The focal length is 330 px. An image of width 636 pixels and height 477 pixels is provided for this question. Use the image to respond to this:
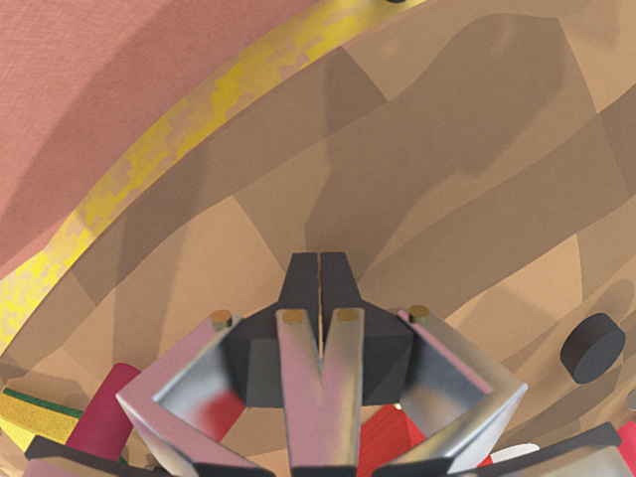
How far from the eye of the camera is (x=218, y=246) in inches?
4.17

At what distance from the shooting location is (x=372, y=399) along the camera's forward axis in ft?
0.233

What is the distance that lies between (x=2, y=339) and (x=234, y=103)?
1.925 metres

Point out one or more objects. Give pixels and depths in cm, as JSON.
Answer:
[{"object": "sponge", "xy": [36, 418], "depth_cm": 14.4}, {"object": "cylinder", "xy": [105, 417], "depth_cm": 10.4}, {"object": "cap", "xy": [592, 348], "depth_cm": 10.5}]

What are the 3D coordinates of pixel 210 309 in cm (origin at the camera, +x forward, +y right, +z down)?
(11.7, -4.0, 2.7)

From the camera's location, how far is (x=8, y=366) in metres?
0.152

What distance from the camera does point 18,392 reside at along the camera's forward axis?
6.47 inches

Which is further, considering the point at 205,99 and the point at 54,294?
the point at 205,99

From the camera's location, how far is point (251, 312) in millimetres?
116

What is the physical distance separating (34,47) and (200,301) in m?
0.326

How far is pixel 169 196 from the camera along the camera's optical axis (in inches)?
3.91

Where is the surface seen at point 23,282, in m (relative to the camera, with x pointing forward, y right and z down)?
(1.032, -1.301, 0.195)

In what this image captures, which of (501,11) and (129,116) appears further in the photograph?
(129,116)

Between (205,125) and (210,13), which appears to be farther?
(205,125)

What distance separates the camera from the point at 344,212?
100 millimetres

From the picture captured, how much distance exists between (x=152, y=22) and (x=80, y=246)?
92.2 centimetres

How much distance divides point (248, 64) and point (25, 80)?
0.579 metres

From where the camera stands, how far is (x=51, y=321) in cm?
12.7
